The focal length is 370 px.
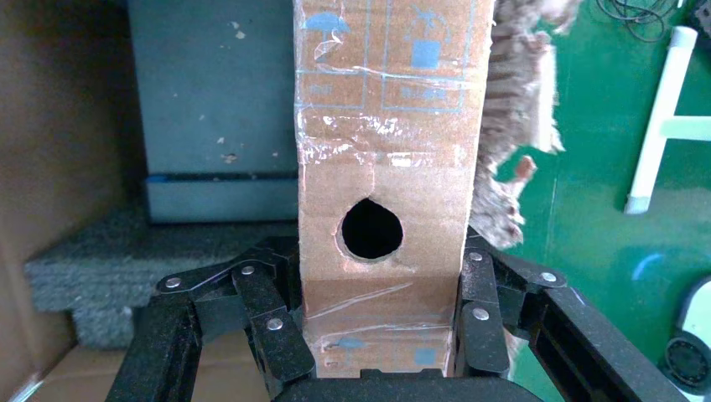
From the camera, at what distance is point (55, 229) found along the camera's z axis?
313 millimetres

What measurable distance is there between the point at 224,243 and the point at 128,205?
0.519 feet

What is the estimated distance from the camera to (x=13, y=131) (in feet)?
0.939

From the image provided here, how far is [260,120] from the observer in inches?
14.16

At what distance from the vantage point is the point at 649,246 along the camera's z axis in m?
0.432

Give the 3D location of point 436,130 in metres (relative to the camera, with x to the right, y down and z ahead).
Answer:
(0.020, -0.019, 0.094)

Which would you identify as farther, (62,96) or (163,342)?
(62,96)

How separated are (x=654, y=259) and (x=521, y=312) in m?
0.451

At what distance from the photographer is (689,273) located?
1.486 feet

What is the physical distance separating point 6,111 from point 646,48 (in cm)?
56.9

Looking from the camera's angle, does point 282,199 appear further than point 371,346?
Yes

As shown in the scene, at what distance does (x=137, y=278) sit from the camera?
0.287 meters

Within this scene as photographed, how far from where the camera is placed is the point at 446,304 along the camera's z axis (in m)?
0.111

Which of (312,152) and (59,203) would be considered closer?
(312,152)

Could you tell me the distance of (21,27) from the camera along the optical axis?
29.8 centimetres

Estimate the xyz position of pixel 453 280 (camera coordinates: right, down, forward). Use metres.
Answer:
(0.028, 0.022, 0.108)

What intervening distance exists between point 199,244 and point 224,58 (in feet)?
0.571

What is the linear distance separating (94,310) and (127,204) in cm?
14.4

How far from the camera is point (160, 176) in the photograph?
35.9 cm

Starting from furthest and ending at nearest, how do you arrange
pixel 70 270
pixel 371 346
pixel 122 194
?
pixel 122 194, pixel 70 270, pixel 371 346

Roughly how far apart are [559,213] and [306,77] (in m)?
0.395

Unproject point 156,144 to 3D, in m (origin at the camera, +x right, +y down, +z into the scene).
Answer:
(-0.196, -0.059, 0.354)

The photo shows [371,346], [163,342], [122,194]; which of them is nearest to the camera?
[163,342]
